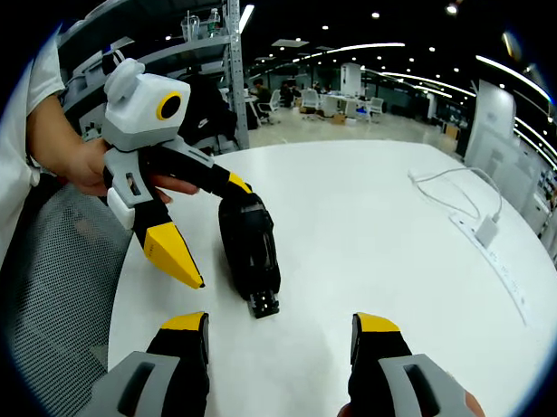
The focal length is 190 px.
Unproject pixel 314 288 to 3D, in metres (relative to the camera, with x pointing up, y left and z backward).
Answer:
(-0.084, -0.038, -0.188)

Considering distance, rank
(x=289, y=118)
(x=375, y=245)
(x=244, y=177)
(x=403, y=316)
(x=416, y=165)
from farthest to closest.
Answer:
(x=289, y=118), (x=416, y=165), (x=244, y=177), (x=375, y=245), (x=403, y=316)

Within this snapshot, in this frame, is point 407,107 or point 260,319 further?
point 407,107

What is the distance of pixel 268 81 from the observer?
4.688 m

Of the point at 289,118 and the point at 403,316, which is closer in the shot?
the point at 403,316

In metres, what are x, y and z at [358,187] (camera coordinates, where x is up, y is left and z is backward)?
(0.041, -0.152, -0.344)

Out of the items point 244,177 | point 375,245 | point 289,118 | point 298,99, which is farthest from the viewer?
point 298,99

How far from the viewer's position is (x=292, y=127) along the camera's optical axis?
3254mm

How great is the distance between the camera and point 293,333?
149 mm

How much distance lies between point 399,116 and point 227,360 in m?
6.539

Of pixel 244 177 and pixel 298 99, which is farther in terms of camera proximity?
pixel 298 99

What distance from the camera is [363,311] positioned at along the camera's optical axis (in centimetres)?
16.1

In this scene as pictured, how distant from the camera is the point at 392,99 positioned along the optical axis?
441.0 cm

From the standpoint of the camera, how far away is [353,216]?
277 millimetres

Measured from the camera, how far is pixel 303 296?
18.1cm

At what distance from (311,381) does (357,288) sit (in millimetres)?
111

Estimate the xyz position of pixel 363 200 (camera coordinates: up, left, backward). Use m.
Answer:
(0.015, -0.148, -0.311)

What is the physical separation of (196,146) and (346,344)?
1.054 metres

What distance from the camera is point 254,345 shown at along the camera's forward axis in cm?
13.9

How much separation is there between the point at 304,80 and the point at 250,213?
626.9cm

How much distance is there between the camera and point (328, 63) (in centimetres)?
461.2

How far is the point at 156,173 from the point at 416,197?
43.6 centimetres

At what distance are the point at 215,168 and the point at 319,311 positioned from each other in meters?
0.179
